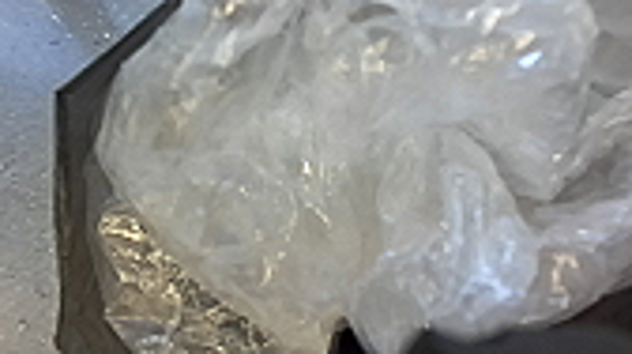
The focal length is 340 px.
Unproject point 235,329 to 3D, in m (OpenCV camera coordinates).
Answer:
(-0.033, 0.063, 0.141)

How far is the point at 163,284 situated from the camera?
0.15 meters

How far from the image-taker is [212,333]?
0.14 m

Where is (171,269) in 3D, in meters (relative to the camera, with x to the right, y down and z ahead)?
(-0.064, 0.041, 0.150)

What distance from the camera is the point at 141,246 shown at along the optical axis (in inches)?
5.98

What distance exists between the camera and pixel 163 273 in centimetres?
15.0

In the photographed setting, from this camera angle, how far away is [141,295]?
5.78 inches

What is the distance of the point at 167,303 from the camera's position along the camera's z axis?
14.6cm

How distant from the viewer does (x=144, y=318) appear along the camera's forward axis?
0.471 ft

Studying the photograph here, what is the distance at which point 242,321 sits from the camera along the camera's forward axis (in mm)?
140

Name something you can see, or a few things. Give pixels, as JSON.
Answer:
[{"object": "trash bag", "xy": [310, 171]}]
